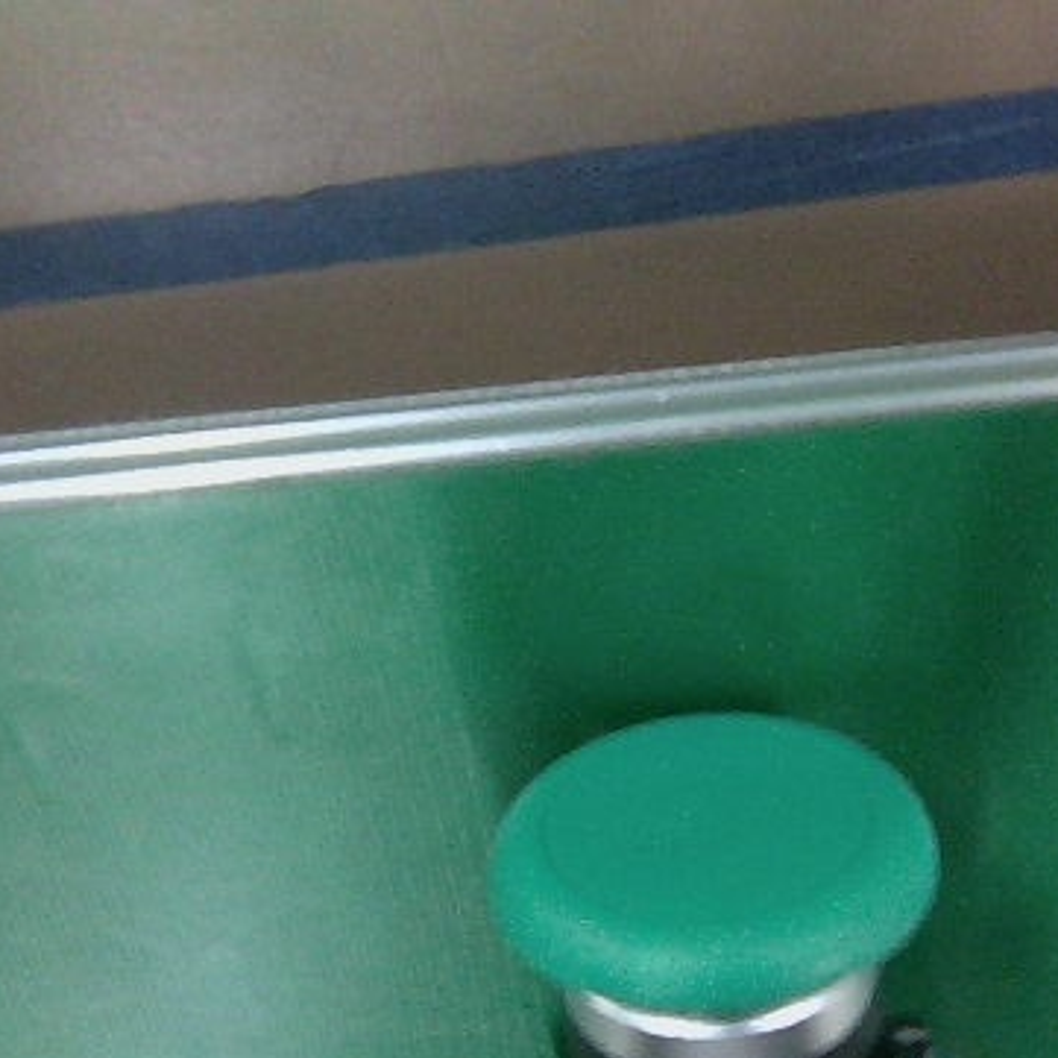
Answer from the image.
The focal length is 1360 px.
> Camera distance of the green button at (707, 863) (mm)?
123
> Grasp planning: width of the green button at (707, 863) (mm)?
40
